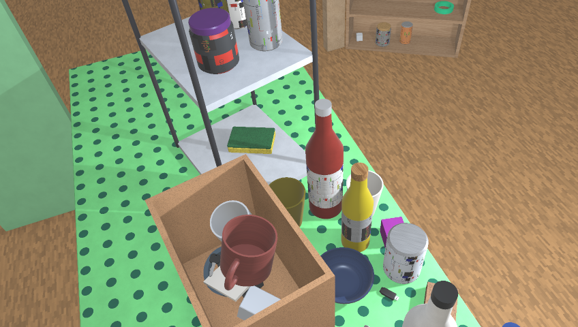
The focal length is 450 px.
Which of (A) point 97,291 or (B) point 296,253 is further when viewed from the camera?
(A) point 97,291

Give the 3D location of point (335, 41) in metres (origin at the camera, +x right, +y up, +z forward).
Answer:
(0.284, 0.740, 2.728)

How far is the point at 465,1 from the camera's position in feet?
8.151

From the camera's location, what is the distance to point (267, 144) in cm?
111.7

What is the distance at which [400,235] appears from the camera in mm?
829

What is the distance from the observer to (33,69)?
155.3 centimetres

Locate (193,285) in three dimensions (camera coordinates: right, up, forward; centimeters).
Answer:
(-19.3, -24.7, 91.2)

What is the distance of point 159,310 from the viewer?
884 millimetres

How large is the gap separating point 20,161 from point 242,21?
4.365ft

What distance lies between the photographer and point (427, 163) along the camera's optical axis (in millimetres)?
2092

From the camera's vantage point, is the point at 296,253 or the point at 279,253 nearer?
the point at 296,253

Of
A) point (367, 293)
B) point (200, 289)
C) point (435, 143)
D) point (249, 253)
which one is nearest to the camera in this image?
point (249, 253)

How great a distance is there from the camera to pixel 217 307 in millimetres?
875

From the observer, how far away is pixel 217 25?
30.37 inches

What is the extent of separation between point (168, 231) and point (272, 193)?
23.3cm

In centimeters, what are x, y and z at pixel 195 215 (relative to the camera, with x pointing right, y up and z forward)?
(-18.2, -10.1, 86.9)

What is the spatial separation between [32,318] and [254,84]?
148.8 centimetres

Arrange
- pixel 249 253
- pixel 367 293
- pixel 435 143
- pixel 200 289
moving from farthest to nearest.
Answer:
1. pixel 435 143
2. pixel 200 289
3. pixel 367 293
4. pixel 249 253

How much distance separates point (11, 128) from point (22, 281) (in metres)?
0.634

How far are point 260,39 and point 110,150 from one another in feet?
1.911

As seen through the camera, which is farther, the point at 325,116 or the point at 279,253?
the point at 279,253

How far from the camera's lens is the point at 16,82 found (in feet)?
5.134

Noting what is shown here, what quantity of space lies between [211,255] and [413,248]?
1.217 ft
